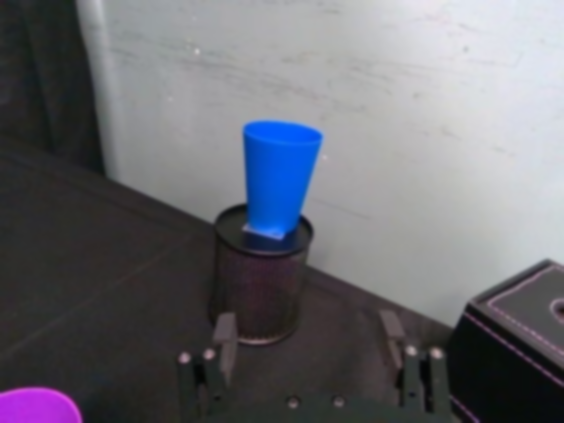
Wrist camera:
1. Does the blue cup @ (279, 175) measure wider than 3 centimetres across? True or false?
True
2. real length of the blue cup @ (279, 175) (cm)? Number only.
9.9
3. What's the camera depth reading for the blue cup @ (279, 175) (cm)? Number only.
25.8
